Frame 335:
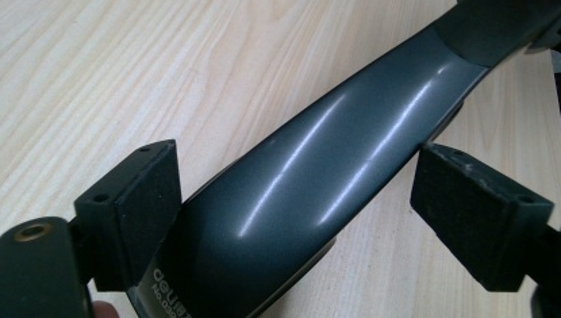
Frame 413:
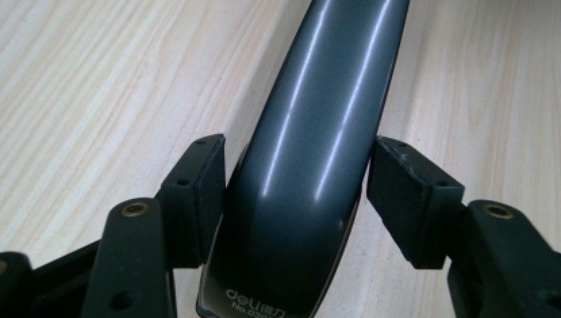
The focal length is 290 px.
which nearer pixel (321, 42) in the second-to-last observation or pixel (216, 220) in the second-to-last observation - pixel (216, 220) in the second-to-last observation
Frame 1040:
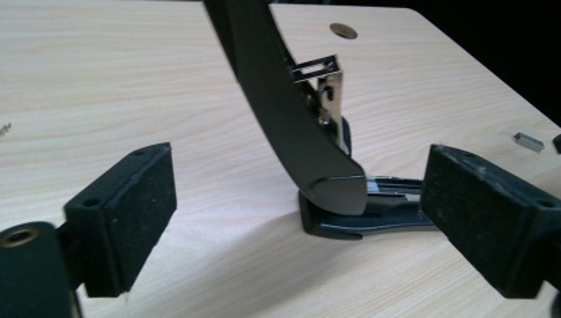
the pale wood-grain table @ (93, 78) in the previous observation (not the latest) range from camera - 177 mm
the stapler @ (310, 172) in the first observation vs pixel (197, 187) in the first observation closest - the stapler @ (310, 172) in the first observation
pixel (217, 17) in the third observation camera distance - 105 mm
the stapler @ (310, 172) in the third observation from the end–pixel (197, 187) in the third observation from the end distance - 85 mm
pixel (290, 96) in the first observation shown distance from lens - 196 mm
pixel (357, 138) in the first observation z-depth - 105 mm
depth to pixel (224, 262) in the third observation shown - 214 mm
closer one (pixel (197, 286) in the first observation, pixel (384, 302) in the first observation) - pixel (197, 286) in the first observation
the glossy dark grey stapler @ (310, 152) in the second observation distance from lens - 93 mm
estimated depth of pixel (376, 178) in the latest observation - 246 mm
